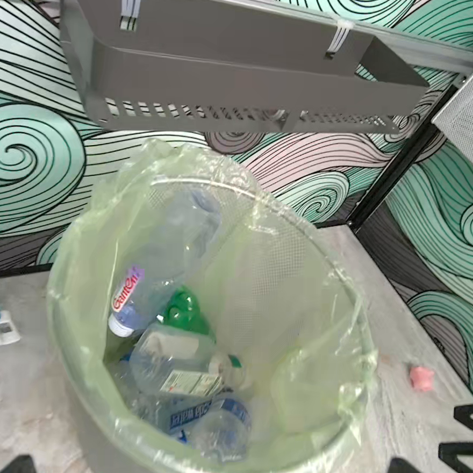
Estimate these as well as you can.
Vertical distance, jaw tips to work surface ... 40.7 centimeters
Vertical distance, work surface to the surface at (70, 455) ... 0.0 centimeters
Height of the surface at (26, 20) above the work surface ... 32.9 centimeters
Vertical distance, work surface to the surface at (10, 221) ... 7.4 centimeters
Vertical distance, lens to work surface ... 50.7 centimeters
